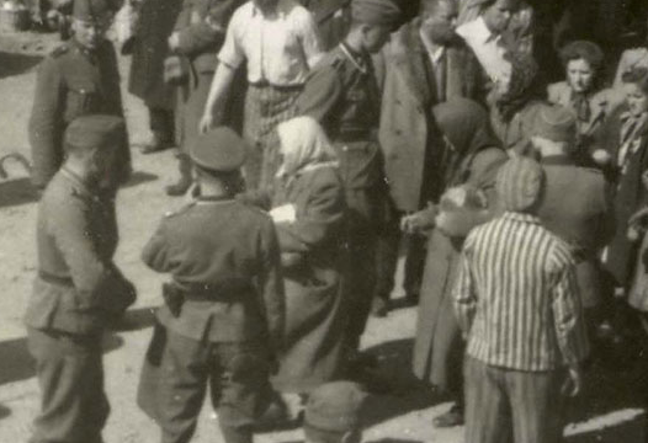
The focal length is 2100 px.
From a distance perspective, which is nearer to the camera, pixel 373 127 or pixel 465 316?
pixel 465 316

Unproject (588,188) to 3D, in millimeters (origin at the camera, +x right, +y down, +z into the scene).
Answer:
(1238, -153, 9886)

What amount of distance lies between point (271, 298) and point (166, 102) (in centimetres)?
544

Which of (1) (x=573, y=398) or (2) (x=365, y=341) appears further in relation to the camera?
(2) (x=365, y=341)

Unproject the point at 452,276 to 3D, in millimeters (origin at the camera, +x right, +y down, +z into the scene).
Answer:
(621, 265, 10158)

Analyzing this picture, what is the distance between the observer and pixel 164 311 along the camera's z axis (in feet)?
30.0

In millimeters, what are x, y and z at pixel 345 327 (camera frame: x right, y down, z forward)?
(108, 533, 10496)

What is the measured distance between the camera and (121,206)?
13.7m

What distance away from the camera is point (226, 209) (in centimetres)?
894

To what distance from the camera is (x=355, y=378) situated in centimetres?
1114

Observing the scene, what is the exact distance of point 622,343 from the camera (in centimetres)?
1087

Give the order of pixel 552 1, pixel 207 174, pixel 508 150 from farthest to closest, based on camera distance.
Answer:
pixel 552 1, pixel 508 150, pixel 207 174

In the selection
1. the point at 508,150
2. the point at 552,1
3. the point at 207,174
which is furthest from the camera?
the point at 552,1

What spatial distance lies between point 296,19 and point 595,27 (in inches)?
185

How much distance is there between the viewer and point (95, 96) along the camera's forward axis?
11.5 m

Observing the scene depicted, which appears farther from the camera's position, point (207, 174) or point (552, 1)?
point (552, 1)

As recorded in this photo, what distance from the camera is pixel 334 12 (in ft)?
42.5

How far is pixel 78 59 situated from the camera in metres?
11.5

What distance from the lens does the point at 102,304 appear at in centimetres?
900

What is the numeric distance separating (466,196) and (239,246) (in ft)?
5.61

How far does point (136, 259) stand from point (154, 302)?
0.64 meters

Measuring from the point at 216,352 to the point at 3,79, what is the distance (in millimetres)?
7511

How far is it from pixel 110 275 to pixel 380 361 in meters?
2.75
